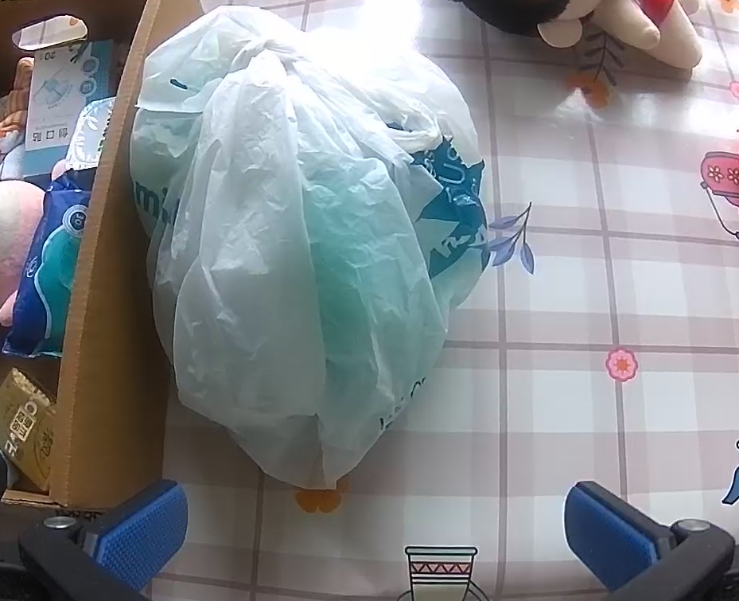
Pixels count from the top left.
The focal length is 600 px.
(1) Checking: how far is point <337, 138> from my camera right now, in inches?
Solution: 8.5 in.
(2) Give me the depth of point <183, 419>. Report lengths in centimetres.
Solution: 35.6 cm.
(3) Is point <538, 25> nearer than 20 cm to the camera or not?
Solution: No.
